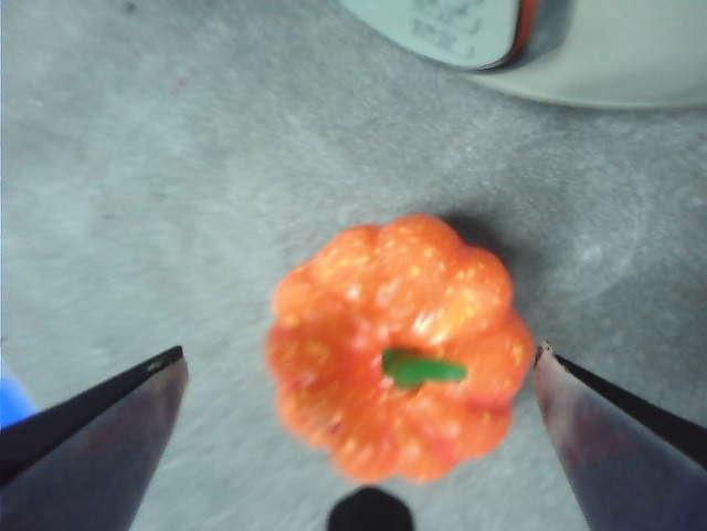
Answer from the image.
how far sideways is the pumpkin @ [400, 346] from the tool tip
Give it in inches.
The left/right gap between the gripper fingers and the pumpkin @ [400, 346] measures 0.4 inches right.
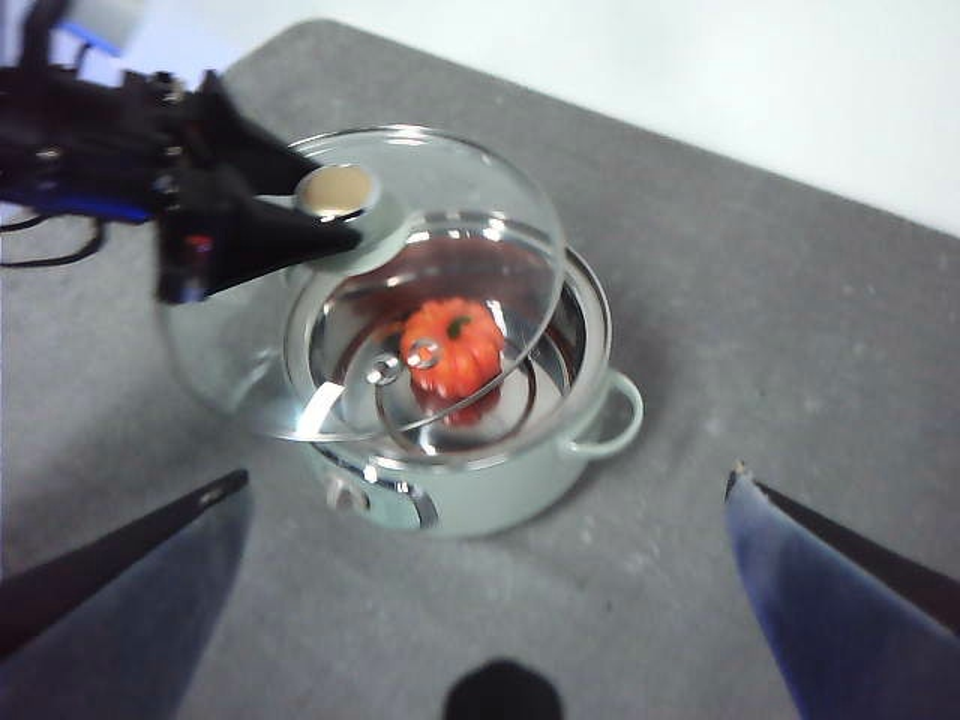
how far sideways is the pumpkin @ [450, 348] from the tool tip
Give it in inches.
The left/right gap between the gripper fingers and the pumpkin @ [450, 348] measures 1.2 inches left.
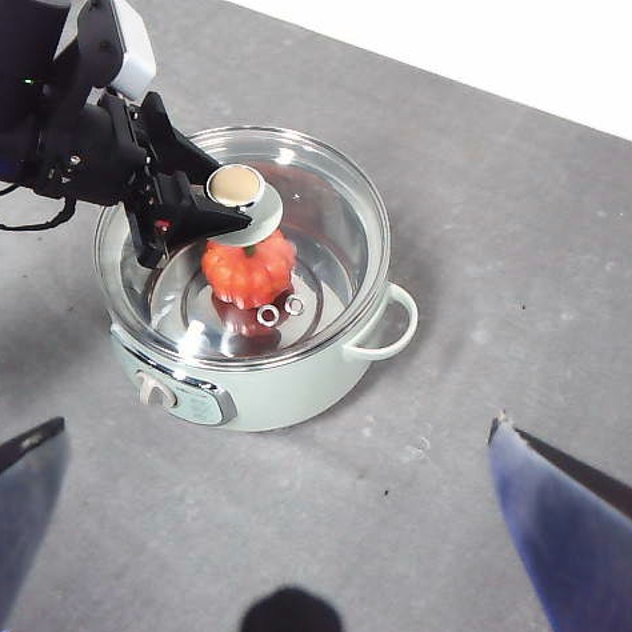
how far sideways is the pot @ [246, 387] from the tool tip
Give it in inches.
The left/right gap between the gripper fingers and the pot @ [246, 387] measures 1.0 inches left.
